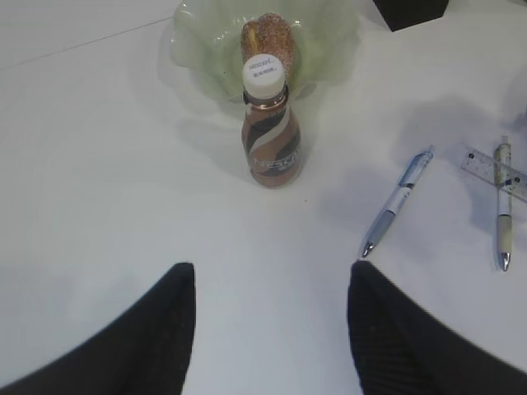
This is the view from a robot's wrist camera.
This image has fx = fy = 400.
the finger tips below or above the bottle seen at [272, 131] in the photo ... Below.
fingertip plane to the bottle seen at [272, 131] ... 23.9 cm.
